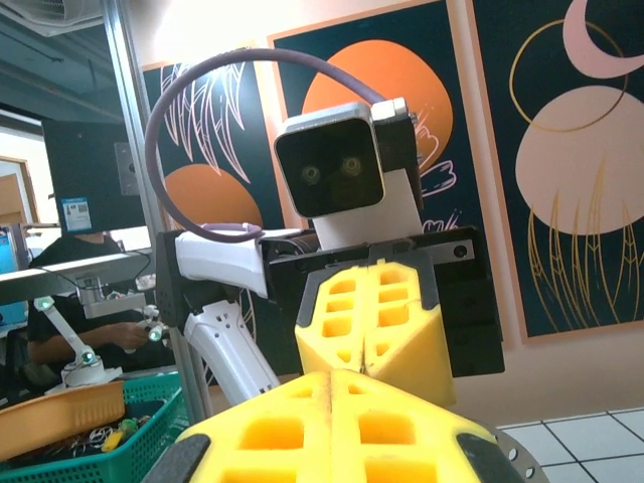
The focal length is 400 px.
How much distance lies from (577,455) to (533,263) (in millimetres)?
302

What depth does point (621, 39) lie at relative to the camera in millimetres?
654

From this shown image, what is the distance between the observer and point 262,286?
0.359 metres

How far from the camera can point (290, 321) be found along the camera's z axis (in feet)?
0.640

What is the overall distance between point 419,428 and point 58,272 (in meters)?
0.869

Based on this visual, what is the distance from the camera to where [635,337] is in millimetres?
684

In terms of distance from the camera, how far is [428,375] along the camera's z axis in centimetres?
12.1

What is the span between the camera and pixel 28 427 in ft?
1.850

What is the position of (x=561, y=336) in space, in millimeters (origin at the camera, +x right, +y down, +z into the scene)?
(426, 161, 699)

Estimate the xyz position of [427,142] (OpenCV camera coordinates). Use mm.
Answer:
(184, -181, 693)

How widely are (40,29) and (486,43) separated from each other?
3.024 m

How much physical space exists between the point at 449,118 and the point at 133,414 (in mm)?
806

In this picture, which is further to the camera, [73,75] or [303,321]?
[73,75]

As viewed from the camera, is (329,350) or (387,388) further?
(329,350)

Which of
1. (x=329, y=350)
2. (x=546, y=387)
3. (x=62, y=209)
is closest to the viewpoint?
(x=329, y=350)

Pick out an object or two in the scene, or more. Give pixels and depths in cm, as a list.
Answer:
- green basket (92, 443): 61.8 cm

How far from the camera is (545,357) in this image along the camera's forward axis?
69.7 centimetres

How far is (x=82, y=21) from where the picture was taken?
253.3cm
